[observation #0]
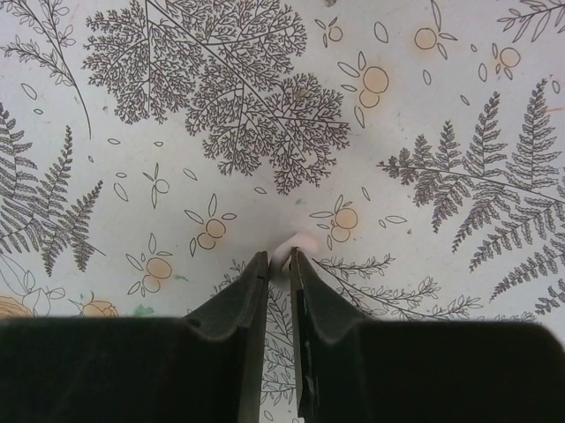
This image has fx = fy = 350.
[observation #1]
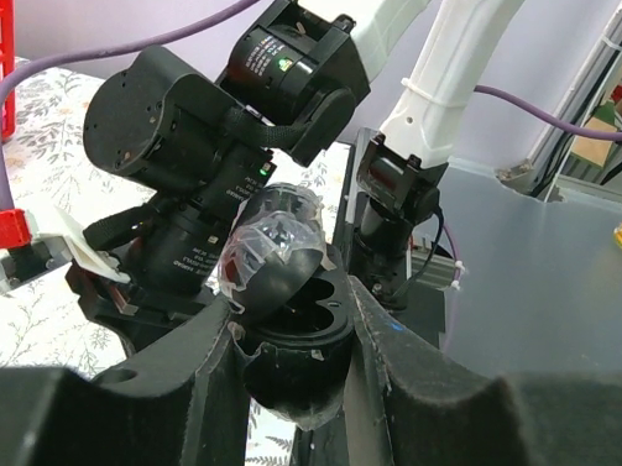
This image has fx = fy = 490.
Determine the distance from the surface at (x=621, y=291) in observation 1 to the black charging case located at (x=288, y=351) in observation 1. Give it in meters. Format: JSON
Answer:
{"result_m": 0.699}
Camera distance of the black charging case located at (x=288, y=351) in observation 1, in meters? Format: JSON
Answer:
{"result_m": 0.092}
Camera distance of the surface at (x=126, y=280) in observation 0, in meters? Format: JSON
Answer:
{"result_m": 0.175}
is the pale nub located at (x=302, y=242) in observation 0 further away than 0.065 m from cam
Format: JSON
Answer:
{"result": true}
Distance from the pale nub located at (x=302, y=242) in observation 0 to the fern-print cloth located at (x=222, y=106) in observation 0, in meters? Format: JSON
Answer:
{"result_m": 0.071}
